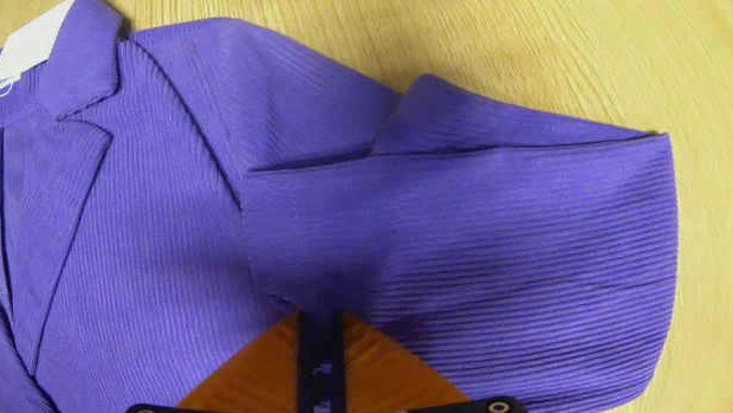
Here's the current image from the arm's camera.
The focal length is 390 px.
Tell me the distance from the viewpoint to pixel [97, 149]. 15.2 cm
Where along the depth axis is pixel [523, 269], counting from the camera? 14.5 cm
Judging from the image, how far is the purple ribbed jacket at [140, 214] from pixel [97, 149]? 4.8 cm
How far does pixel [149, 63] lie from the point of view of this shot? 15.6 cm
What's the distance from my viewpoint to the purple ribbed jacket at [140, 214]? 15.0 cm
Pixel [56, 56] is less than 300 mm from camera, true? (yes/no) Yes
